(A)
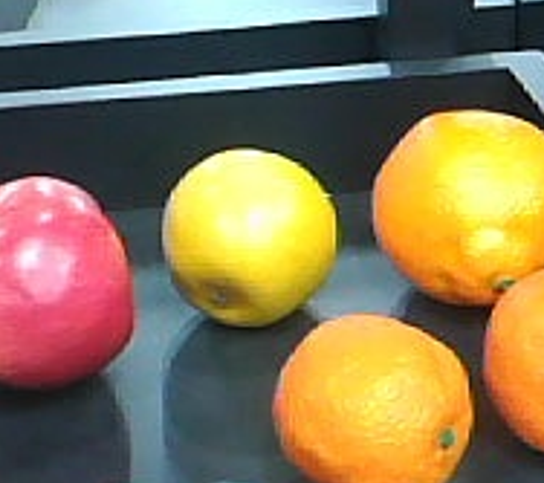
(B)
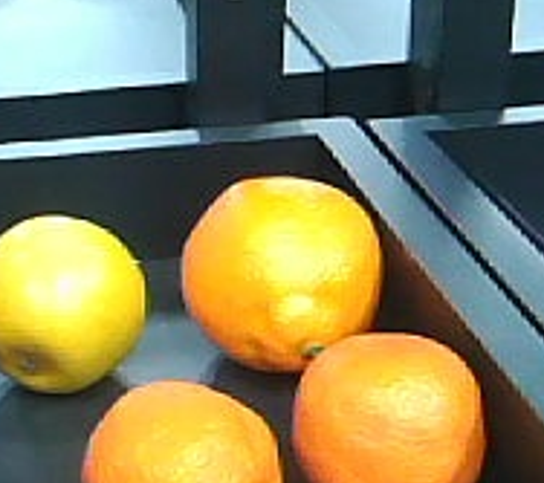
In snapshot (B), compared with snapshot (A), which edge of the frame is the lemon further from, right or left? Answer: right
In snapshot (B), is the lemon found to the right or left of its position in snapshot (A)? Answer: left
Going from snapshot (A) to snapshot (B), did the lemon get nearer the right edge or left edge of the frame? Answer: left edge
